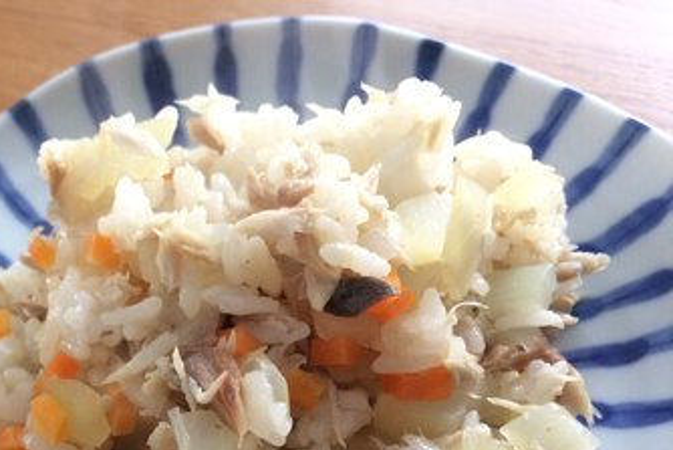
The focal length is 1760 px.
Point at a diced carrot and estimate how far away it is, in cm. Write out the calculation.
Pixel: (420, 384)
Endpoints: (381, 386), (454, 384)
Span in the image = √((454 − 381)² + (386 − 384)²) = 73 px
Real span ≈ 1.3 cm
Depth = focal length × real span ÷ span in the image = 1760 × 1.3 ÷ 73 = 31.3 cm
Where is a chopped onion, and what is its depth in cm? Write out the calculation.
Pixel: (464, 237)
Endpoints: (454, 299), (474, 182)
Span in the image = √((474 − 454)² + (299 − 182)²) = 119 px
Real span ≈ 2.1 cm
Depth = focal length × real span ÷ span in the image = 1760 × 2.1 ÷ 119 = 31.1 cm
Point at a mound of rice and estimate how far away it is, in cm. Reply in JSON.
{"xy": [264, 382], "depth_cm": 29.6}
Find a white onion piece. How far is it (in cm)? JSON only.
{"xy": [549, 438], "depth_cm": 30.5}
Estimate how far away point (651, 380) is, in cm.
32.6
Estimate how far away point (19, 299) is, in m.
0.36
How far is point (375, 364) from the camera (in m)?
0.31
